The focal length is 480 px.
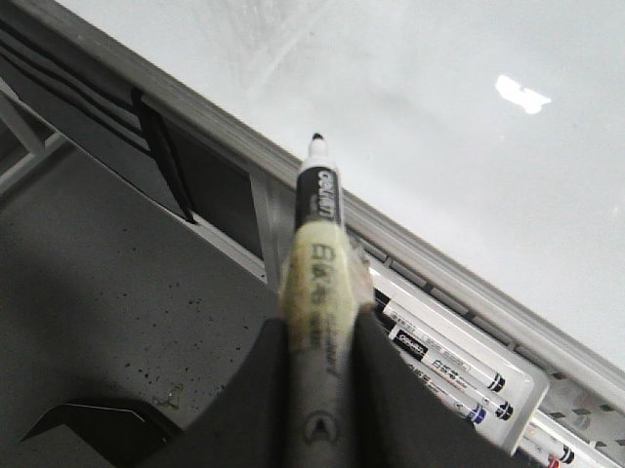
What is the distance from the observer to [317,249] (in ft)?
0.40

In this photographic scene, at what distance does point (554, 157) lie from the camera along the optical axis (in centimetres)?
23.6

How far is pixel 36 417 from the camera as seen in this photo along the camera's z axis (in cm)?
100.1

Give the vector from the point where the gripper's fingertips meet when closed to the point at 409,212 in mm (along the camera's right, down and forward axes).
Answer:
(53, -39, 159)

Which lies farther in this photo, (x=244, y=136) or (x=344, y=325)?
(x=244, y=136)

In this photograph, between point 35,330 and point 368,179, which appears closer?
point 368,179

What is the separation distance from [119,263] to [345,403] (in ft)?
3.85

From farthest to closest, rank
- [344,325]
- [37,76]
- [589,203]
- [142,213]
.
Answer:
[142,213] > [37,76] > [589,203] > [344,325]

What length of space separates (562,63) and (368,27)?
0.10 m

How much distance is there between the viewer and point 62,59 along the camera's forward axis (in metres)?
0.50

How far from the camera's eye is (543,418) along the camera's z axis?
45.1 centimetres

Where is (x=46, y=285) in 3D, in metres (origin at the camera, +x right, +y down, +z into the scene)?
(-0.634, 0.144, 1.132)

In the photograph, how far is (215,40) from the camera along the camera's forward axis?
11.85 inches

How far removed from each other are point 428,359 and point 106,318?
2.988 feet

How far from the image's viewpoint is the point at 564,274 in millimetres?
248

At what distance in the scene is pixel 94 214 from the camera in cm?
121.1

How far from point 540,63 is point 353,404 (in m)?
0.20

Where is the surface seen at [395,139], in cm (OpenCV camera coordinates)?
(4.4, -4.7, 26.8)

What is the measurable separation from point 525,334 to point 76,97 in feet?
1.77

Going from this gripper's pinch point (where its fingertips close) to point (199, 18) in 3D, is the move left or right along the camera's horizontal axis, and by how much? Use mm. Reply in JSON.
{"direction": "left", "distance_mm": 74}

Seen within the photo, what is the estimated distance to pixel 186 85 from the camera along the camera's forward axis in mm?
320

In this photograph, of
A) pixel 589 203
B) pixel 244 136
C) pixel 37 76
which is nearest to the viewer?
pixel 589 203

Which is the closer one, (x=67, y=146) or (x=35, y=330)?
(x=35, y=330)

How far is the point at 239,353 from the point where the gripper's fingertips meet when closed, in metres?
1.00

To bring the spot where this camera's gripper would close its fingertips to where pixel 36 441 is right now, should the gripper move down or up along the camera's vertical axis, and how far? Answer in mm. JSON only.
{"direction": "down", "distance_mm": 291}

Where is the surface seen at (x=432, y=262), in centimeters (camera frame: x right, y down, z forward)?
(6.7, 2.3, 27.7)

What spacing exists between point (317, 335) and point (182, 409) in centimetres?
102.3
